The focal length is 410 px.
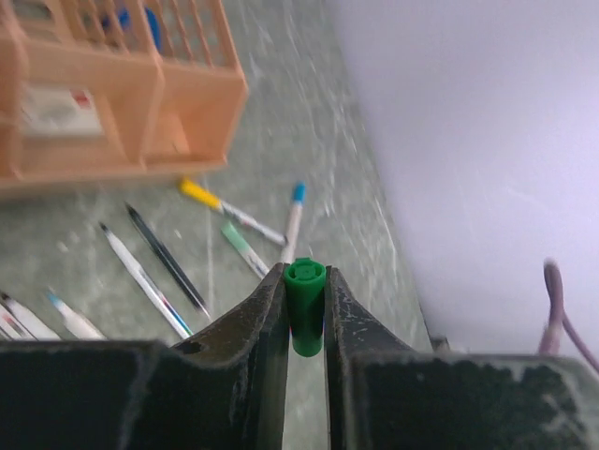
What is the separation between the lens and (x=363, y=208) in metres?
0.63

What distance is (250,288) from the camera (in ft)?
1.34

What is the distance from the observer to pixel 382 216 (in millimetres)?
679

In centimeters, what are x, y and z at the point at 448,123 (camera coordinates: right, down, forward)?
(25.7, -17.4, 67.8)

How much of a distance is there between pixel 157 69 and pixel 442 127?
54.2 centimetres

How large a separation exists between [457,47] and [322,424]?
0.60m

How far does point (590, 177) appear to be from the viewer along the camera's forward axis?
576 millimetres

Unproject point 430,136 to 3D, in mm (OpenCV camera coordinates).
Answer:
(233, -156, 701)

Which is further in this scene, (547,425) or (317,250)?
(317,250)

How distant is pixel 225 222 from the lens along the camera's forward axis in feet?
1.33

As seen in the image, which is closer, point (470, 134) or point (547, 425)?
point (547, 425)

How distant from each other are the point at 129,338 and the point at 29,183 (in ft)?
0.42

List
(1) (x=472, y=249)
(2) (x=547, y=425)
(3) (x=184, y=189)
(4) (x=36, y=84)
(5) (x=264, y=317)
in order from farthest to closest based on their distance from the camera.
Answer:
(1) (x=472, y=249), (3) (x=184, y=189), (4) (x=36, y=84), (5) (x=264, y=317), (2) (x=547, y=425)

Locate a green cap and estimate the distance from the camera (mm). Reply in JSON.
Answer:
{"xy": [306, 315], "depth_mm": 123}

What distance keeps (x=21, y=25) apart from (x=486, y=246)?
67.5 centimetres

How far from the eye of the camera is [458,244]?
714mm

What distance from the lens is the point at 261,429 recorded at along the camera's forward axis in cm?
7.4

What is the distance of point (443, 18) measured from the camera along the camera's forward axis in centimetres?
64.9
